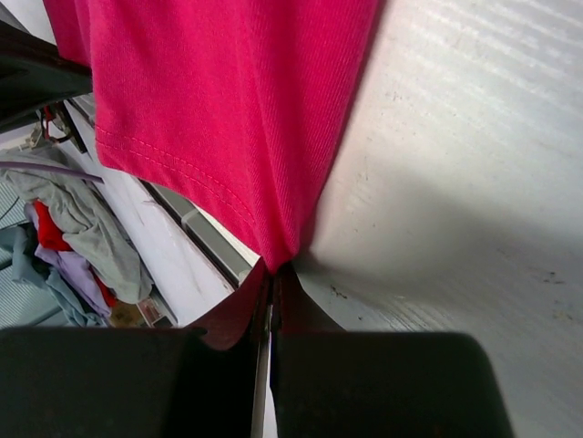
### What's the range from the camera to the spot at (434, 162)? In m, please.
0.071

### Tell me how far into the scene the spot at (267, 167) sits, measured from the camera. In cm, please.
10.2

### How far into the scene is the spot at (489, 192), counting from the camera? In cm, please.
6.5

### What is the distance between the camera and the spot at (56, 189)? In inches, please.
24.4

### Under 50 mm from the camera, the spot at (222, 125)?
no

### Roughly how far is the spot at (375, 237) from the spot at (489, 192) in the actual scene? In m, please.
0.036

